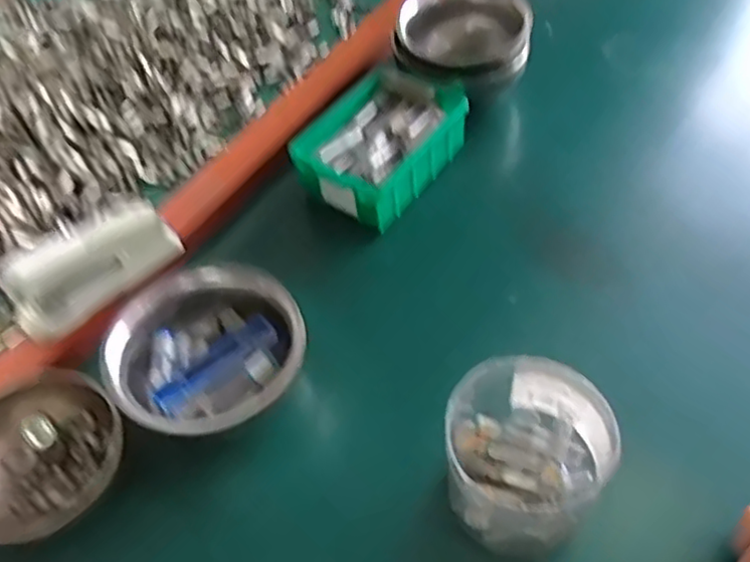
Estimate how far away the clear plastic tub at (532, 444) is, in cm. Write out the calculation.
Endpoints: (530, 355), (530, 555)
True span: about 12.9 cm
Span in pixels = 555 - 355 = 200 px
Focal length: about 670 px
Depth = focal length * true span / span in pixels = 670 * 12.9 / 200 = 43.2 cm
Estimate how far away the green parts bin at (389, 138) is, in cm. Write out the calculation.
Endpoints: (451, 83), (327, 207)
True span: about 15.7 cm
Span in pixels = sqrt((451 - 327)^2 + (207 - 83)^2) = 175 px
Depth = focal length * true span / span in pixels = 670 * 15.7 / 175 = 60.1 cm
